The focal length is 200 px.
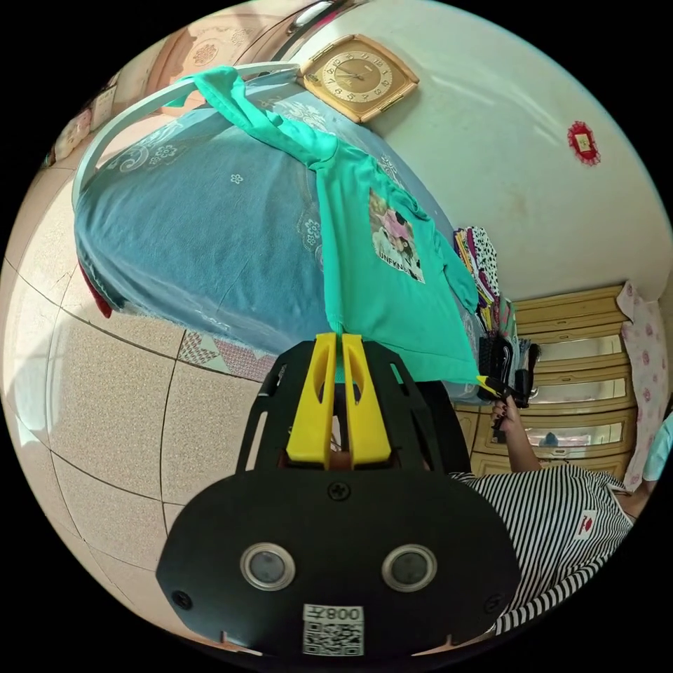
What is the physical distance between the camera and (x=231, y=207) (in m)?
0.247

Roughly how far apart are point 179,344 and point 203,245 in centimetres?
65.7

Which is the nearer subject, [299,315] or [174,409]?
[299,315]

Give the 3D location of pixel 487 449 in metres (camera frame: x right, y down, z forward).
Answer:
(1.328, 0.979, 1.330)

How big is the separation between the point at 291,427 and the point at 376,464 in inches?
1.33

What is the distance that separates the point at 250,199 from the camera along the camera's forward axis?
0.266 meters

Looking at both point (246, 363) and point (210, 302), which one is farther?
point (246, 363)

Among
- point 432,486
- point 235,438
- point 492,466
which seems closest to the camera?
point 432,486

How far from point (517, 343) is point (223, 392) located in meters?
1.601

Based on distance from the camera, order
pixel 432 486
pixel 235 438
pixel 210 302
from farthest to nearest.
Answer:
1. pixel 235 438
2. pixel 210 302
3. pixel 432 486

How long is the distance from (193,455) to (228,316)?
2.620 feet

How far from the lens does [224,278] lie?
9.73 inches

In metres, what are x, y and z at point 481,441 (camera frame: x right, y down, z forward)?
(1.296, 0.927, 1.409)

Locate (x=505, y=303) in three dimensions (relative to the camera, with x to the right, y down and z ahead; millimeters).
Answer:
(1271, -288, 1191)

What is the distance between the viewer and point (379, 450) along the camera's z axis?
62mm

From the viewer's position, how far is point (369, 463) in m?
0.061

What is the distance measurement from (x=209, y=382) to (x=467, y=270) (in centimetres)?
127.1

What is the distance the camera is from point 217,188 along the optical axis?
0.754 feet

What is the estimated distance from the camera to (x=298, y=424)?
70 millimetres

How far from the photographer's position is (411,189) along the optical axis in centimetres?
68.2

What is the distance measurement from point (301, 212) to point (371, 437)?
1.276 ft

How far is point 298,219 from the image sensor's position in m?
0.319

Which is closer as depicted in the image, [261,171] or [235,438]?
[261,171]
